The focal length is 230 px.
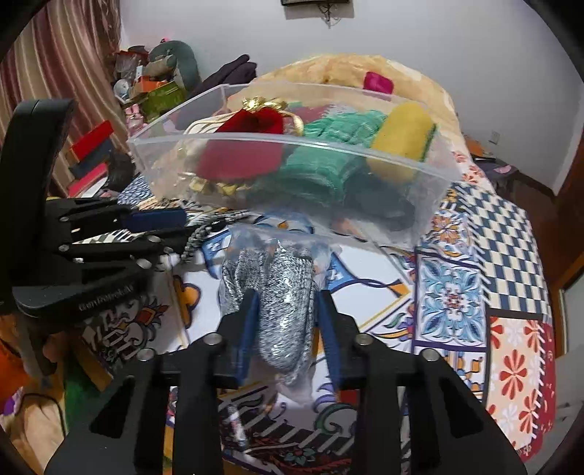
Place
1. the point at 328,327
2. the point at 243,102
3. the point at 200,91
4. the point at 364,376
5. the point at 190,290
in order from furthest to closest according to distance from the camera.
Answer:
the point at 200,91 → the point at 243,102 → the point at 190,290 → the point at 328,327 → the point at 364,376

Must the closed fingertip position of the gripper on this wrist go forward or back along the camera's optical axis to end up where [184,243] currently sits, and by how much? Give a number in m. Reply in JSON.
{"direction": "forward", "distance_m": 0.024}

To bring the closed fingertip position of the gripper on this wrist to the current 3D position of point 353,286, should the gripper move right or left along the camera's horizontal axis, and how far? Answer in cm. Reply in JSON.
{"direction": "right", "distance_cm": 4.2}

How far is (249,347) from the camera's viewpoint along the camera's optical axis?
80 millimetres

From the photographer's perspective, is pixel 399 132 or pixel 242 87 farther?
pixel 242 87

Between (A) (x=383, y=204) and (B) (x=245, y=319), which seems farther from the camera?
(A) (x=383, y=204)

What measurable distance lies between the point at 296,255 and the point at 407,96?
62.1 centimetres

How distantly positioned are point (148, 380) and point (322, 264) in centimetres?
12.4

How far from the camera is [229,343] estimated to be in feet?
0.251

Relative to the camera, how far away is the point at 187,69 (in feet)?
3.866

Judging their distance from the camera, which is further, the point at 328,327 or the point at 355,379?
the point at 328,327

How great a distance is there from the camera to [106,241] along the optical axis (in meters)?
0.186

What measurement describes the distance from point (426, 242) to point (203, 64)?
1877 mm

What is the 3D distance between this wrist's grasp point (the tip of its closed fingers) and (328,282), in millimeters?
31

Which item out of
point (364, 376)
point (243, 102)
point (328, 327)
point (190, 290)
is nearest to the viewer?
point (364, 376)

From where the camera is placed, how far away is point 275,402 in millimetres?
98

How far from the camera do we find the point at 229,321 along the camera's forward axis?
0.294 ft

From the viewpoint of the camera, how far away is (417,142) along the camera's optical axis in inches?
4.66

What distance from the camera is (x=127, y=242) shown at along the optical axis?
0.105 meters

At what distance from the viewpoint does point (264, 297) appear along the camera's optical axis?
0.377 feet

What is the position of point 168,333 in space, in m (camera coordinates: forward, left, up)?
(0.126, 0.078, -0.061)

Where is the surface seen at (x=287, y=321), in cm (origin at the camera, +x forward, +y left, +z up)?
(10.5, -0.1, -3.8)

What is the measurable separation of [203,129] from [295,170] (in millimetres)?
120

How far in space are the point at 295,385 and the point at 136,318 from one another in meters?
0.120

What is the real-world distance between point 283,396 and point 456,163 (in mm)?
164

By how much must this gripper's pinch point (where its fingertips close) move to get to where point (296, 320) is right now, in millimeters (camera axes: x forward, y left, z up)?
(-25, -4, -1)

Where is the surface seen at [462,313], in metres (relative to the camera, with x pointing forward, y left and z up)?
(0.117, -0.125, -0.050)
